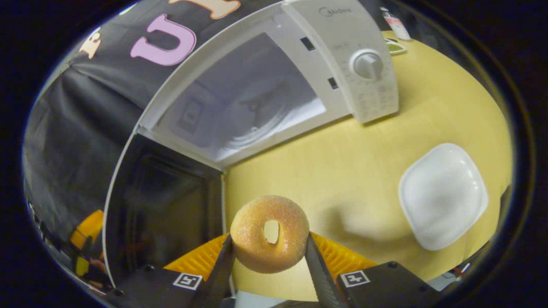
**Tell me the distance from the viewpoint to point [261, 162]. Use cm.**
About 34.5 cm.

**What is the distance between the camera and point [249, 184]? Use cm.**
About 33.3 cm.

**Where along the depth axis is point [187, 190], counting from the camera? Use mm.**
About 286 mm.

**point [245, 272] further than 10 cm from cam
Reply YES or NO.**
YES.

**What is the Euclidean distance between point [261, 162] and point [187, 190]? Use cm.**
About 17.0 cm.

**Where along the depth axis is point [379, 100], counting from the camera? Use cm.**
About 19.0 cm.

